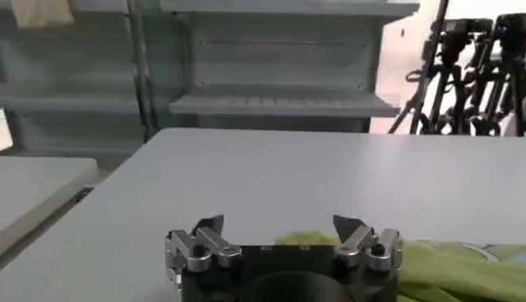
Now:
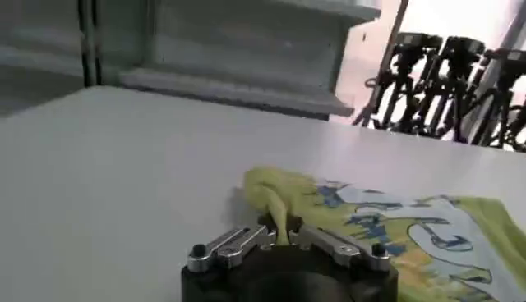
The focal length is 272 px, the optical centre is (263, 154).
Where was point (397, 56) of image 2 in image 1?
[440, 45]
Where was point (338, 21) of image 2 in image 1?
[370, 21]
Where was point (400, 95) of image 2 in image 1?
[448, 87]
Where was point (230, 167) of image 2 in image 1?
[309, 204]
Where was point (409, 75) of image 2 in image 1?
[456, 63]
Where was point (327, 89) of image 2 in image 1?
[366, 89]
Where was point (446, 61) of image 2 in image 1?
[498, 41]
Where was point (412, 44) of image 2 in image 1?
[457, 31]
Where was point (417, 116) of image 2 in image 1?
[470, 105]
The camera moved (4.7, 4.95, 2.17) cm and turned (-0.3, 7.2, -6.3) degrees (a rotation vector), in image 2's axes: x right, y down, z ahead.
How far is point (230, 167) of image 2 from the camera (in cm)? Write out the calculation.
Same point in image 1: (309, 204)
Lens distortion: small
With the camera's turn undone = (309, 204) rotated by (0.3, -7.2, 6.3) degrees = (269, 205)
Shift in x = 269 − 230 = 39 px
Pixels from centre = 269 − 263 = 6 px
Depth = (focal length × move right − pixels from centre × move ahead) ÷ shift = (272 × 4.7 − 6 × 2.17) ÷ 39 = (1278.4 − 13.02) ÷ 39 = 1265.38 ÷ 39 = 32.4 cm
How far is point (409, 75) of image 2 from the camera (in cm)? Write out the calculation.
Same point in image 1: (456, 63)
Lens distortion: small
With the camera's turn undone = (456, 63) rotated by (0.3, -7.2, 6.3) degrees = (417, 87)
Shift in y = 87 − 75 = 12 px
Pixels from centre = 87 − 154 = -67 px
Depth = (focal length × move down − pixels from centre × move ahead) ÷ shift = (272 × 4.95 − (-67) × 2.17) ÷ 12 = (1346.4 − (-145.39)) ÷ 12 = 1491.79 ÷ 12 = 124.3 cm
